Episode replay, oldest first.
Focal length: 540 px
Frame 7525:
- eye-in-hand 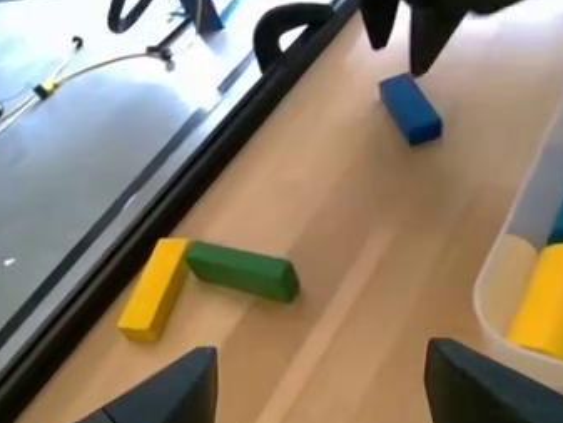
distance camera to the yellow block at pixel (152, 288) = 35.6 centimetres
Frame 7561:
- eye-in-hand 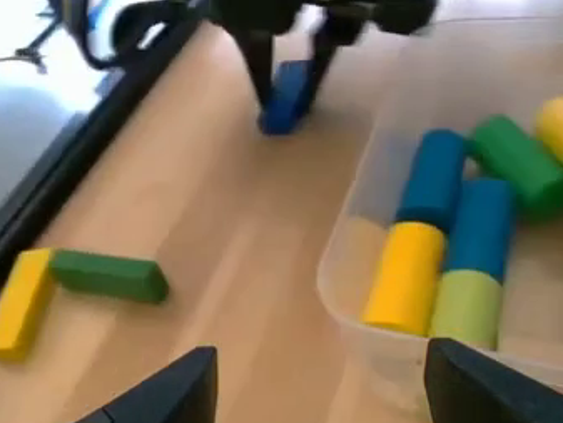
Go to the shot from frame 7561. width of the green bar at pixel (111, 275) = 2.7 centimetres
